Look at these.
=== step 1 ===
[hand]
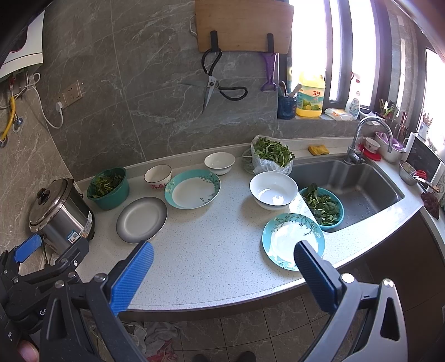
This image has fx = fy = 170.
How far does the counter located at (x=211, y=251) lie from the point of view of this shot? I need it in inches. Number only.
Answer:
17.4
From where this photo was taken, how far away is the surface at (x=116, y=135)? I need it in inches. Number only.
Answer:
22.4
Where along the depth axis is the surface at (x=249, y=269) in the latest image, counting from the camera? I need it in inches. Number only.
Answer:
15.5
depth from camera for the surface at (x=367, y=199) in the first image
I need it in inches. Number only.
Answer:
29.6
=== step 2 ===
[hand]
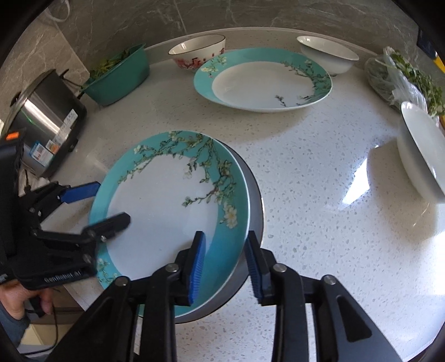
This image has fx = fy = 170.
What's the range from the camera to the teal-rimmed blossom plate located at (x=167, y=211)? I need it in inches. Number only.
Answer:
6.2
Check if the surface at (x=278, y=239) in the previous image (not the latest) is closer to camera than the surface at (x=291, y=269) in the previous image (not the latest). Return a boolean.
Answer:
False
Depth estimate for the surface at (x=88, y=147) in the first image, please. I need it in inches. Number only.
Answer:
22.4
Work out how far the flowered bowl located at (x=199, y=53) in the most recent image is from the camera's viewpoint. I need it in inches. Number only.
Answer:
8.6
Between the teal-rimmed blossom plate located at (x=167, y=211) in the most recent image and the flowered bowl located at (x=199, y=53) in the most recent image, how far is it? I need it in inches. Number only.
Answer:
10.3
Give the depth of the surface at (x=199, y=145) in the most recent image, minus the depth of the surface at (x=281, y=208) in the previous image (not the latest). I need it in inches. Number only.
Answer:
-12.9
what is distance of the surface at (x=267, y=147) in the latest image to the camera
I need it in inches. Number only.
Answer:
6.8
